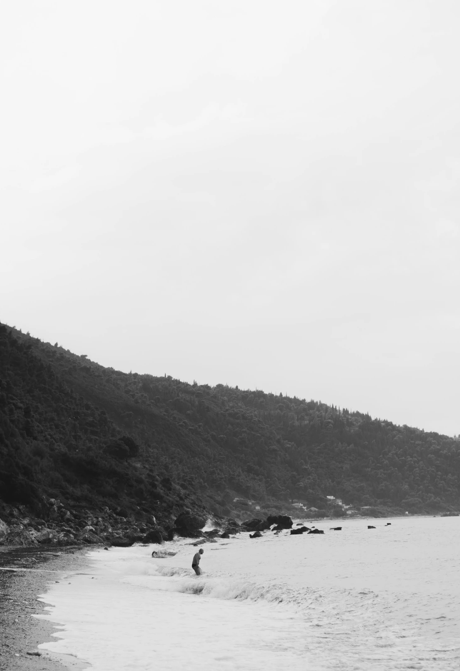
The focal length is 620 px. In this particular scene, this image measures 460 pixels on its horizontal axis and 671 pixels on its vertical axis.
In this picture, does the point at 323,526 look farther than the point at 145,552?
Yes

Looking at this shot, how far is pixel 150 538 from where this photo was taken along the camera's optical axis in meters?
45.6

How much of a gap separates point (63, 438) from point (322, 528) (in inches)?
1290

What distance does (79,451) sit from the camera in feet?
214

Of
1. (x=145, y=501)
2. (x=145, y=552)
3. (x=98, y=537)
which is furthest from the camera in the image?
(x=145, y=501)

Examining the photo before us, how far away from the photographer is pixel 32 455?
5421 centimetres

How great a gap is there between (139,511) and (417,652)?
183 feet

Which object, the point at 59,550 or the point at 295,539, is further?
the point at 295,539

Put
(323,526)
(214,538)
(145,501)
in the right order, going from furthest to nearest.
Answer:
(323,526), (145,501), (214,538)

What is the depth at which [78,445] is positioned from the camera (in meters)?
68.0

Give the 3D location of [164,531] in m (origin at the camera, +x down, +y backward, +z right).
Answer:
(17.58, -54.65, -5.91)

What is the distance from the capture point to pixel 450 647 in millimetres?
9440

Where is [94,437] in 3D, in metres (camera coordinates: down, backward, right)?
(12.54, -75.03, -16.69)

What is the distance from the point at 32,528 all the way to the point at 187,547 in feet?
33.7

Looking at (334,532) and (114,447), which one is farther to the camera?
(114,447)

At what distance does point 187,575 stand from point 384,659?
50.4 feet

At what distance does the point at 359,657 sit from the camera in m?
9.03

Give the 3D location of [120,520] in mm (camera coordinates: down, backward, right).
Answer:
(16655, -54807, -9861)

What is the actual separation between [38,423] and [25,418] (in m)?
5.67

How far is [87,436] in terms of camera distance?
73705mm

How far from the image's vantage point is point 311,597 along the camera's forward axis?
15.3 metres

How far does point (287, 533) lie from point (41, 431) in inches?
1062

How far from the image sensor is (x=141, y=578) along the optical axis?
22642 mm
